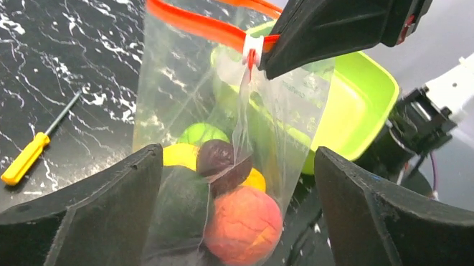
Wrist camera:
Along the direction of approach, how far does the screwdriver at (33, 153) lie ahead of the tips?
10.9 centimetres.

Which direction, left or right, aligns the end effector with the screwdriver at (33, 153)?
Left.

